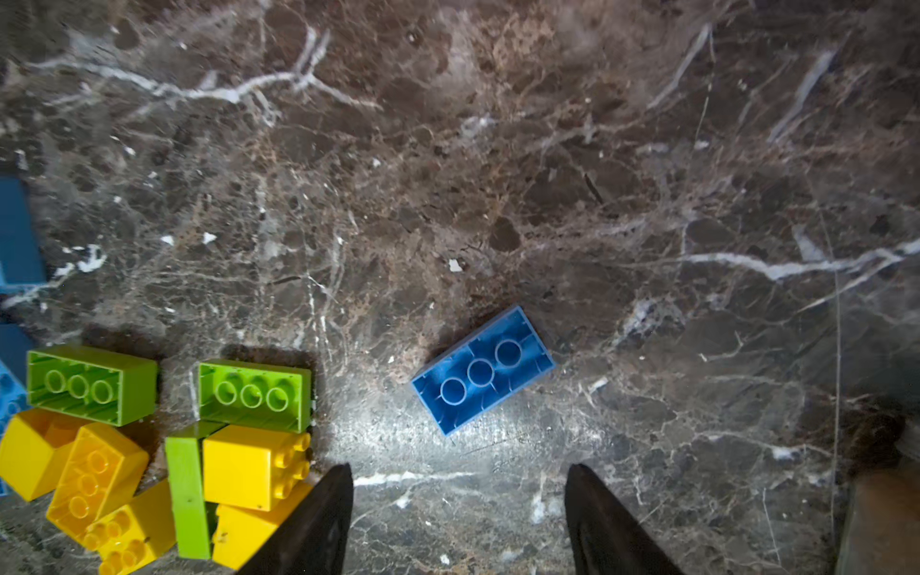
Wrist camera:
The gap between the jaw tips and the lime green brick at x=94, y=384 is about 22.8 centimeters.
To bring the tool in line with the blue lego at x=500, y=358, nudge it right.
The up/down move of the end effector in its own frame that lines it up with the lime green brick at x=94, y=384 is 3.9 centimeters down.
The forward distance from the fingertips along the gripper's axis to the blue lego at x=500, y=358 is 6.6 centimeters.
